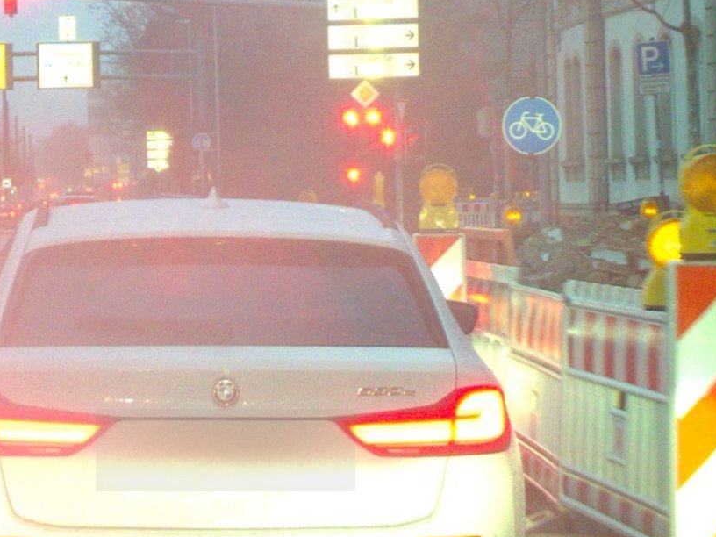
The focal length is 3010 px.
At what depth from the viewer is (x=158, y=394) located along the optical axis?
7.74m

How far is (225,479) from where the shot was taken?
25.4 feet

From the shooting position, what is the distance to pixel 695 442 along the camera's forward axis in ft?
32.7

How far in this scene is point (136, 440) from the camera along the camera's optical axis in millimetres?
7752

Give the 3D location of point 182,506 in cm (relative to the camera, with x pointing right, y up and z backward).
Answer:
(-45, -61, -774)

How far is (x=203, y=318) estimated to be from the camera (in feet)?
25.5

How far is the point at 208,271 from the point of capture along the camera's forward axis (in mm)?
7852

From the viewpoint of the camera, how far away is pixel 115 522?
25.3ft

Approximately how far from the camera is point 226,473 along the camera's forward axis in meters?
7.79

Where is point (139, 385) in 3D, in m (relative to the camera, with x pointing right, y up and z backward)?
(-0.57, -0.30, -7.78)

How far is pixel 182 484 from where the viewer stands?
7.74 metres
